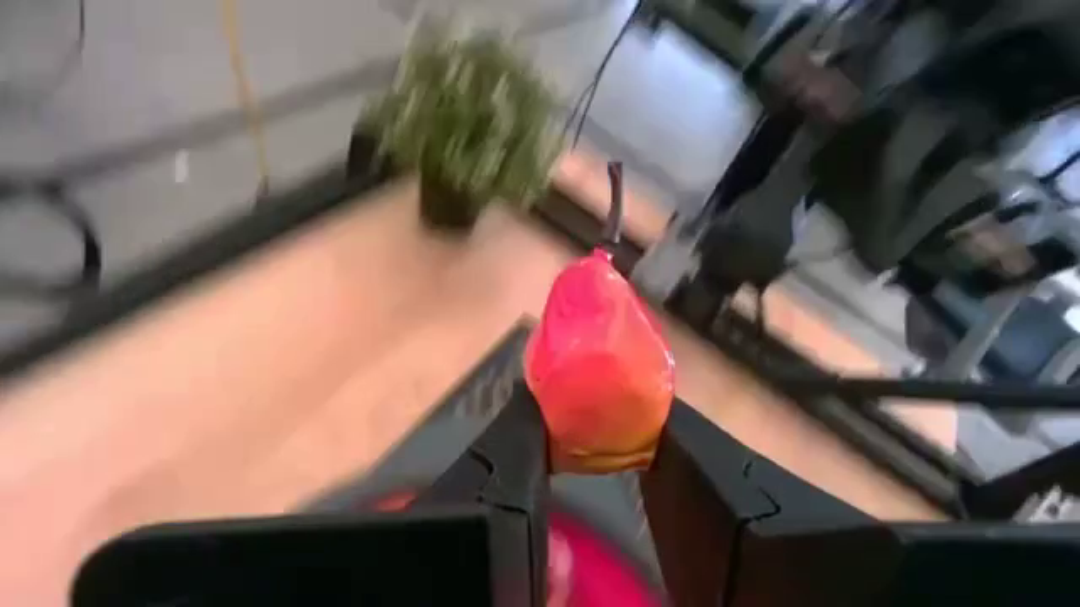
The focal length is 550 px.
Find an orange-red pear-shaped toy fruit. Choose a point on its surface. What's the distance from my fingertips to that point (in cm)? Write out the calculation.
Where the fingertips would meet: at (595, 404), depth ≈ 11.0 cm
Orange-red pear-shaped toy fruit: at (598, 354), depth ≈ 8.8 cm
Forward = object depth - fingertip depth = 8.8 - 11.0 = -2.2 cm
Right of the fingertips ≈ -0.1 cm
Down from the fingertips ≈ -1.2 cm
Total distance = √(forward² + right² + down²) = √((-2.2)² + (-0.1)² + (-1.2)²) = 2.5 cm
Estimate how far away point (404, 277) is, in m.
0.571
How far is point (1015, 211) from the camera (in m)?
0.264
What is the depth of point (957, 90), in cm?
25.8
